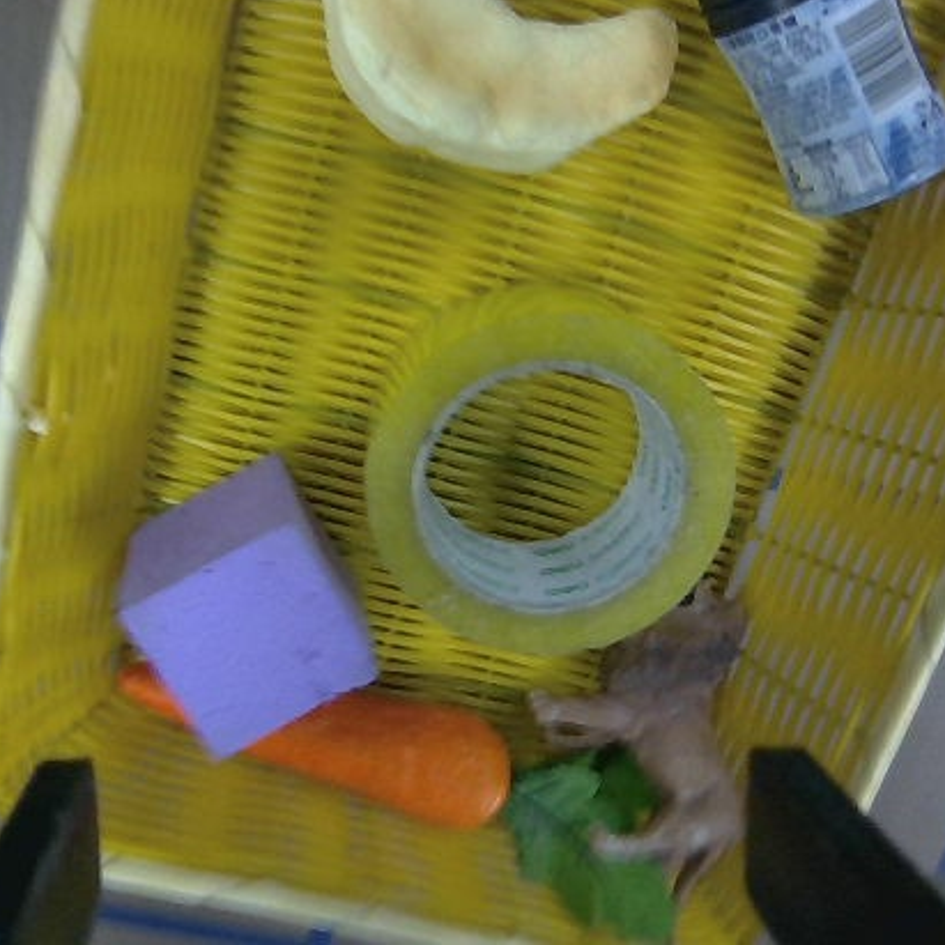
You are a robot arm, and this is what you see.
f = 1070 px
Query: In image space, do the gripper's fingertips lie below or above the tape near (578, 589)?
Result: below
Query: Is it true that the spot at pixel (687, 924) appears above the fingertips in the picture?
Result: no
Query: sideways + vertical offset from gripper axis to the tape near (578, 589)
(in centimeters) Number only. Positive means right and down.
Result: [+6.4, +2.3]
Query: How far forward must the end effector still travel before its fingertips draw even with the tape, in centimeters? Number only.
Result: 18.0
